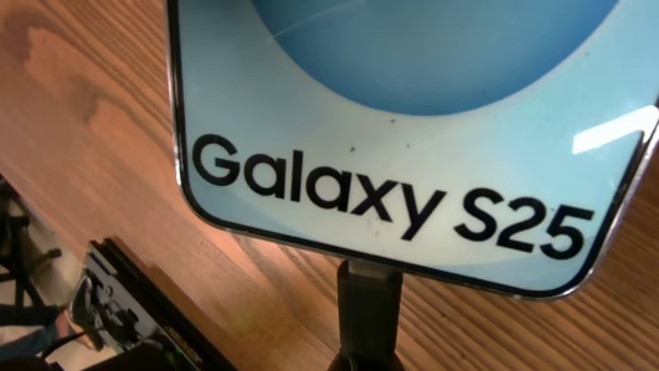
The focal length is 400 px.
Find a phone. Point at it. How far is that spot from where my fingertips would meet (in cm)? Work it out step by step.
Where the fingertips would meet: pixel (367, 369), depth ≈ 9.5 cm
Phone: pixel (417, 135), depth ≈ 5.8 cm
Forward = object depth − fingertip depth = 5.8 − 9.5 = -3.7 cm
Right of the fingertips ≈ 0.7 cm
Down from the fingertips ≈ -4.7 cm
Total distance = √(forward² + right² + down²) = √((-3.7)² + 0.7² + (-4.7)²) = 6.0 cm
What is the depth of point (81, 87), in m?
0.37
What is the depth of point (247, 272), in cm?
31.0
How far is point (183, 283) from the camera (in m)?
0.35
